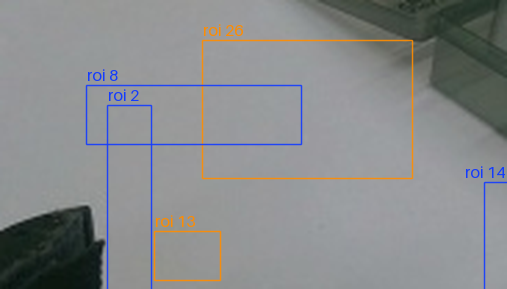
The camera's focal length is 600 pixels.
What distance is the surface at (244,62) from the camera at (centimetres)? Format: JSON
{"value_cm": 32.7}

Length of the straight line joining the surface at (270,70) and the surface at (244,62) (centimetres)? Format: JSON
{"value_cm": 1.5}

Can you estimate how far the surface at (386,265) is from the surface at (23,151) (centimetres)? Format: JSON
{"value_cm": 16.9}

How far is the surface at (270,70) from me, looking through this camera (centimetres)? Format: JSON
{"value_cm": 32.1}

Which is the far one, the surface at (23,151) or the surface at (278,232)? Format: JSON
{"value": "surface at (23,151)"}

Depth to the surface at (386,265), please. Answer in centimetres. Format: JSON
{"value_cm": 22.5}

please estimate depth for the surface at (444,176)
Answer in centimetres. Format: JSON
{"value_cm": 25.8}

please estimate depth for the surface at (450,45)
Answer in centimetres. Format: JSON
{"value_cm": 27.7}

